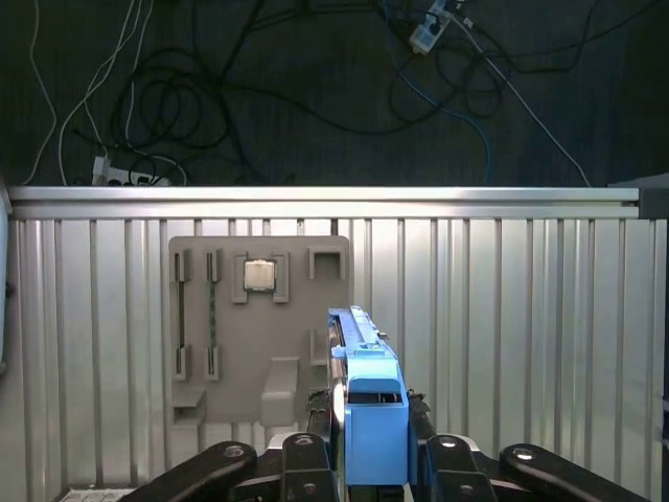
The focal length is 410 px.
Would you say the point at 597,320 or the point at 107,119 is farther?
the point at 107,119

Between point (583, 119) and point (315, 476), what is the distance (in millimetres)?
1599

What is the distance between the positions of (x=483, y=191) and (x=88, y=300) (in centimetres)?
48.3

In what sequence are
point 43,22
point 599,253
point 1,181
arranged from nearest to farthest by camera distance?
point 1,181, point 599,253, point 43,22

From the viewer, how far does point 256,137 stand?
1.296 m

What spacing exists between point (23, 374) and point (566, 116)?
5.098ft

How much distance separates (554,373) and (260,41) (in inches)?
48.53

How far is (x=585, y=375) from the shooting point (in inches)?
20.21

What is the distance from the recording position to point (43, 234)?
0.468 meters

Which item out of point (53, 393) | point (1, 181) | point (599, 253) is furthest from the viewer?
point (599, 253)

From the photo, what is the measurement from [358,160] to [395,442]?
124.6cm

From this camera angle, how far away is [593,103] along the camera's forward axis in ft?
4.464

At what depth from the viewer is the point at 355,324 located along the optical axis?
214mm

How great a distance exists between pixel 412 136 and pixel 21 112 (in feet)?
4.030

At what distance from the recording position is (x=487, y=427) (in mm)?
507

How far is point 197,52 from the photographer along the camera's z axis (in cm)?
127.8

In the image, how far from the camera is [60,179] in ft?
4.184

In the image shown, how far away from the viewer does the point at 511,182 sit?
4.449 ft

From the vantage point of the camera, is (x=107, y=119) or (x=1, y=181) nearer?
(x=1, y=181)

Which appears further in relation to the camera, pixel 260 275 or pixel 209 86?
pixel 209 86

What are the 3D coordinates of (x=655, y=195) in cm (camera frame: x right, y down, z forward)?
(40.0, -7.6, 50.9)

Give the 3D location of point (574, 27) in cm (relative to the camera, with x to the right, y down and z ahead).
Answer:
(79.1, -75.3, 134.7)

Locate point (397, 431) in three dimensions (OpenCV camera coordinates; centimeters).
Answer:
(2.0, 5.5, 13.0)
